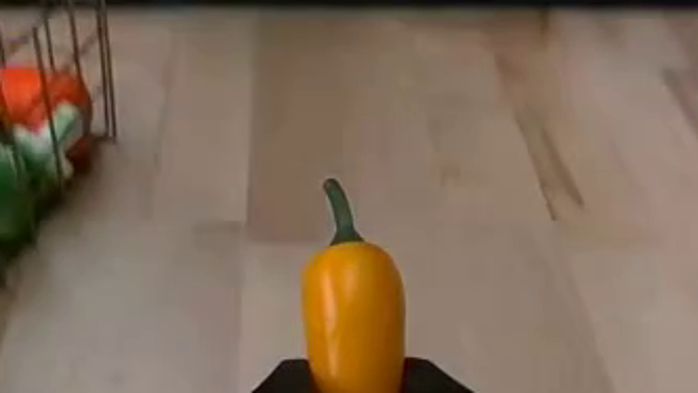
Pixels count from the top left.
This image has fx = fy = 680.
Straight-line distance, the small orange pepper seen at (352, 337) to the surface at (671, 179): 29.6 cm.
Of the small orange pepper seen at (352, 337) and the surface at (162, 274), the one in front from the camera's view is the small orange pepper seen at (352, 337).
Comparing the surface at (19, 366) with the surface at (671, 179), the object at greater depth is the surface at (671, 179).
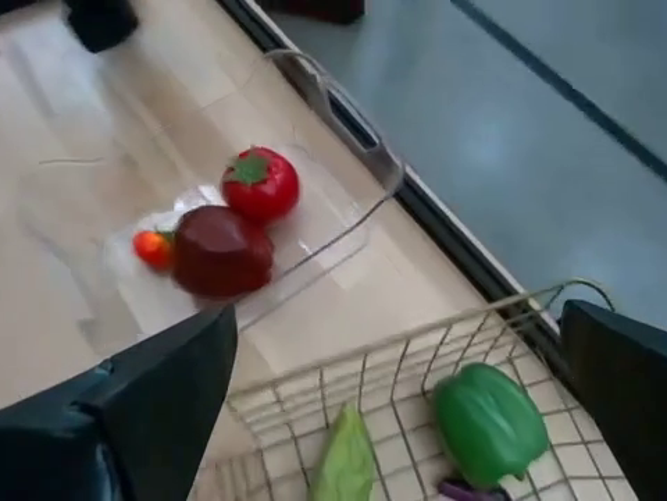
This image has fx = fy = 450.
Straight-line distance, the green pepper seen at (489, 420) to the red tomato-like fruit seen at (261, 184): 25.3 cm.
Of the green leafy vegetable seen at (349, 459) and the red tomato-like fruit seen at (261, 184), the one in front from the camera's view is the green leafy vegetable.
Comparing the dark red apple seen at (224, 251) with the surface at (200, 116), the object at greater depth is the surface at (200, 116).
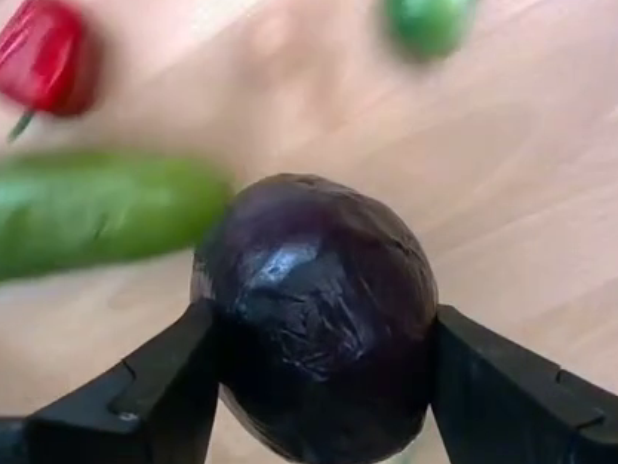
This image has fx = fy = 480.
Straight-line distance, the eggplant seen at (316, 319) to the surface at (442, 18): 9.3 cm.
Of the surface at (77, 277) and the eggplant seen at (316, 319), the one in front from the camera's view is the eggplant seen at (316, 319).
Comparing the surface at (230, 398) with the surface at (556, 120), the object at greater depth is the surface at (556, 120).
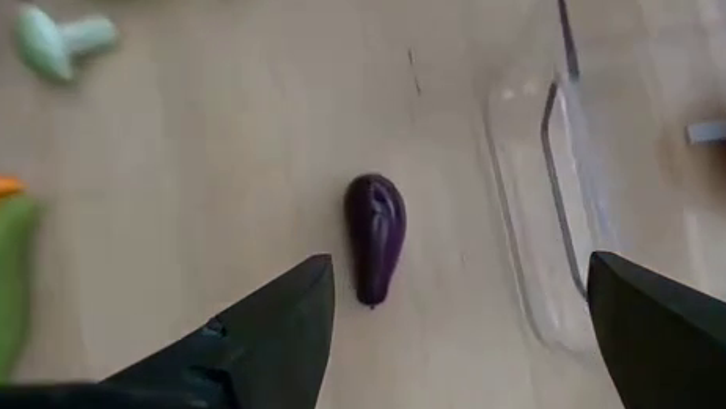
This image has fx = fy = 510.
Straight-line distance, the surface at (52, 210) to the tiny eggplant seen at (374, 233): 13.5 cm.
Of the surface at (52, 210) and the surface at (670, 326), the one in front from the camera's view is the surface at (670, 326).
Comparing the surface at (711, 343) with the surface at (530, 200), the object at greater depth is the surface at (530, 200).
